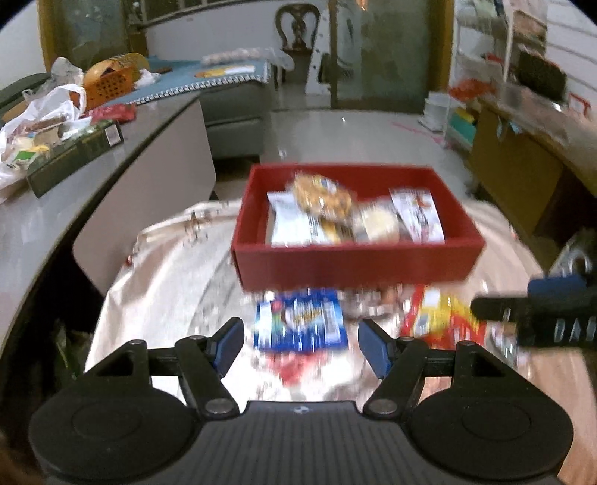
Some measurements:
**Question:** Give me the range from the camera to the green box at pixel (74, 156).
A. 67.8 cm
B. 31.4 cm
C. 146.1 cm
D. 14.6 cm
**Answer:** B

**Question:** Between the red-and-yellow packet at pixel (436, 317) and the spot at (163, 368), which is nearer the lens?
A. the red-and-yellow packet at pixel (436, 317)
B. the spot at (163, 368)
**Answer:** B

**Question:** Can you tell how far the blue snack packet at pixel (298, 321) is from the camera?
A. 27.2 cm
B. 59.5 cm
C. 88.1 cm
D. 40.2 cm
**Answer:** A

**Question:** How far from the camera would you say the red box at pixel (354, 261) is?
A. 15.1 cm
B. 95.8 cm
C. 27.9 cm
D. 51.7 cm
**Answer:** C

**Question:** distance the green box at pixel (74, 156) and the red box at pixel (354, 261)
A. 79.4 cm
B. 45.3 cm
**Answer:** B

